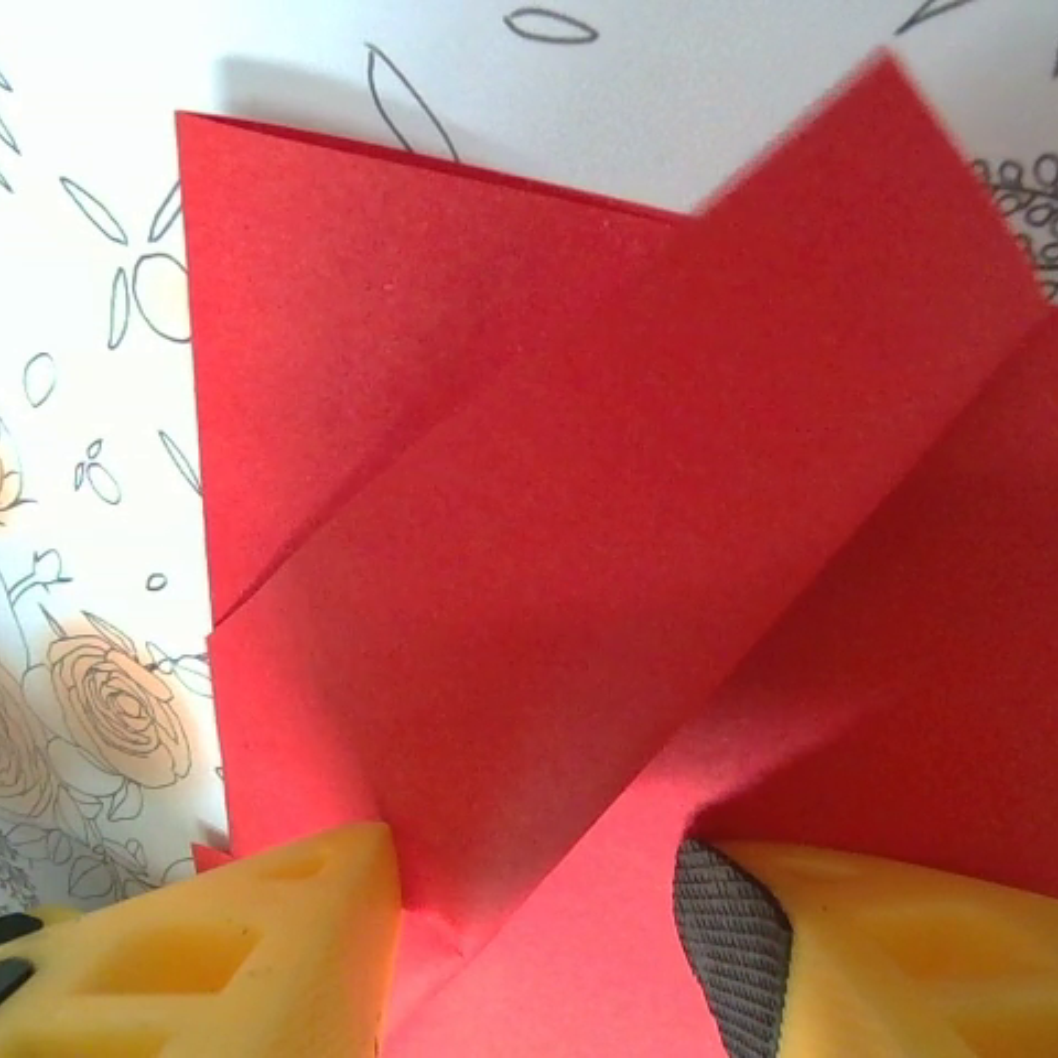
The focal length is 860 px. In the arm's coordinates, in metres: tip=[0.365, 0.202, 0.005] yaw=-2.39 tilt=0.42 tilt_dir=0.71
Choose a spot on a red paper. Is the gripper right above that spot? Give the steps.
Red paper: at (763, 490)
Going straight down, the gripper lands at: (568, 856)
Offset right in the image: about 0.018 m
Offset up in the image: about 0.045 m
Image right, in the arm's axes = (cos(yaw), sin(yaw)) = (cos(-2.39), sin(-2.39)) = (-0.731, -0.683)
Image up, in the arm's axes = (-sin(yaw), cos(yaw)) = (0.683, -0.731)
Move = offset right * image right + offset up * image up = 0.018 * (-0.731, -0.683) + 0.045 * (0.683, -0.731) = (0.018, -0.045) m
Goal = tip + move = (0.365, 0.202) + (0.018, -0.045) = (0.383, 0.157) m
Distance to move = sqrt(0.018^2 + (-0.045)^2) = 0.048 m
Lined up (within 0.02 m)? 0.048 >= 0.02, so no
